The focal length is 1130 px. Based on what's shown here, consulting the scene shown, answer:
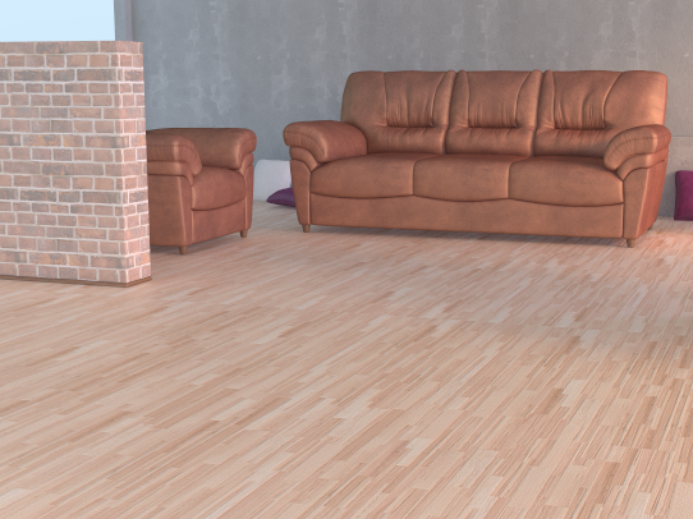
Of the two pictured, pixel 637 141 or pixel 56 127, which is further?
pixel 637 141

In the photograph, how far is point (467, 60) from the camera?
802 cm

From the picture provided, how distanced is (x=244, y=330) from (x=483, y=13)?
450 centimetres

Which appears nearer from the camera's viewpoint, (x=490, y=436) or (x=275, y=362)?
(x=490, y=436)

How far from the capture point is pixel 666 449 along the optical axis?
272 cm

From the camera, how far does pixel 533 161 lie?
626cm

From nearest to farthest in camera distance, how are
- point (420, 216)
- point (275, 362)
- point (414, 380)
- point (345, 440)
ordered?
point (345, 440)
point (414, 380)
point (275, 362)
point (420, 216)

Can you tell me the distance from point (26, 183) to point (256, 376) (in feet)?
6.98

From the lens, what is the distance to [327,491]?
248 cm

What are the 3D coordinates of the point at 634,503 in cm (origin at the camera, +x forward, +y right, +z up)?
(238, 61, -52)

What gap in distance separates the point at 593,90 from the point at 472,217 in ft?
3.82

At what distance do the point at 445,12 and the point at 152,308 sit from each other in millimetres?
4264

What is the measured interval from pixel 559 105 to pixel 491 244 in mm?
1127

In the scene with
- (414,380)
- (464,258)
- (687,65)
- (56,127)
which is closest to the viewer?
(414,380)

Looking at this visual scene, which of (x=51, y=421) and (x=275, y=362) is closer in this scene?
(x=51, y=421)

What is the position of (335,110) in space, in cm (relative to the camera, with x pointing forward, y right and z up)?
(845, -8, 111)

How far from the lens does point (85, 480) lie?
8.48ft

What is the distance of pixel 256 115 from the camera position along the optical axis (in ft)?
28.5

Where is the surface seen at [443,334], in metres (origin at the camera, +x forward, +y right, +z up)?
(4.02, 0.34, -0.27)

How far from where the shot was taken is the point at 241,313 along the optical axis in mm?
4414

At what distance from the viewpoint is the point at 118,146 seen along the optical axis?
4.92m

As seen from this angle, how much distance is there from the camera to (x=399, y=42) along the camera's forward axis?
8.19m

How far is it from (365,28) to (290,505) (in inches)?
247
